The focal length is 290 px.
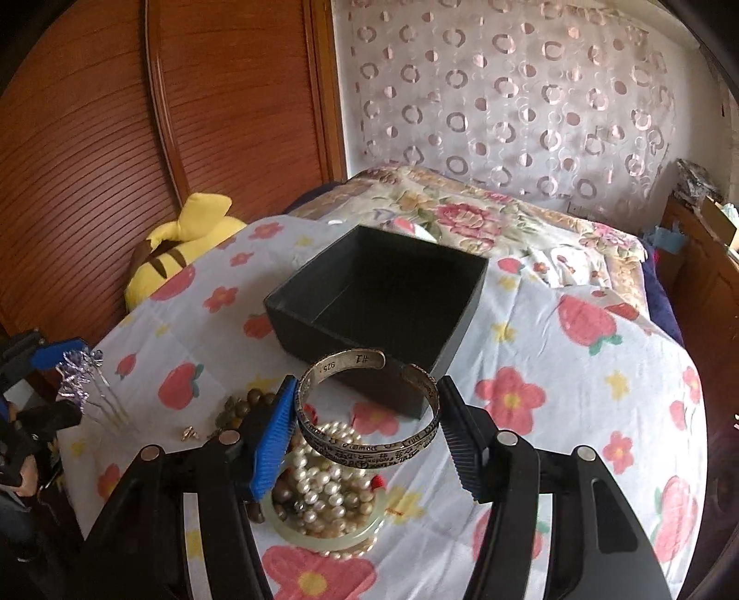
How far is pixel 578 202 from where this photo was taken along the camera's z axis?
4.668 ft

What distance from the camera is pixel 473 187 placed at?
1.185m

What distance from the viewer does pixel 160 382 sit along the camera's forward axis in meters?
0.211

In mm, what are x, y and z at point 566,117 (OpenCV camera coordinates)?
(1224, -1196, 1112)

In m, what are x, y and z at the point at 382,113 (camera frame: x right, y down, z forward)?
(0.103, -1.460, 1.726)

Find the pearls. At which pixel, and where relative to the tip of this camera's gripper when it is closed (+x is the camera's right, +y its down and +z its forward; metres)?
(324, 480), offset (-0.026, 0.058, 0.009)

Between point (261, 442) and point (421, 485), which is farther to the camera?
point (421, 485)

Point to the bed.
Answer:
[578, 369]

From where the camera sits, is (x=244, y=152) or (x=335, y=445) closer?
(x=335, y=445)

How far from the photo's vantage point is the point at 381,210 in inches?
39.01

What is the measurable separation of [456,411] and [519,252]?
0.857 m

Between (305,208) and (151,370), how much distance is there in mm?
894

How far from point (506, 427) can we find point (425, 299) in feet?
0.443

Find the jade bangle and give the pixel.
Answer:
[324, 538]

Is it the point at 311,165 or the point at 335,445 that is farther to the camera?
the point at 311,165

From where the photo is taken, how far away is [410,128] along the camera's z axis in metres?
1.720

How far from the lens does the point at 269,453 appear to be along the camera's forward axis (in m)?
0.076

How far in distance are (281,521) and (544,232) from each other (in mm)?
1112

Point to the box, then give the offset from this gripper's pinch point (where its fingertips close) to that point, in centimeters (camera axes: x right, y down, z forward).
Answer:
(377, 296), offset (0.7, -5.1, 13.8)

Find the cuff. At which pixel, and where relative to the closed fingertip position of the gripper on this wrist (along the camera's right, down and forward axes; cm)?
(370,416), offset (0.0, 3.5, 5.7)

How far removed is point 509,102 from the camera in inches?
49.56

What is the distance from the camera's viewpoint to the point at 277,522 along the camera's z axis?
4.44 inches
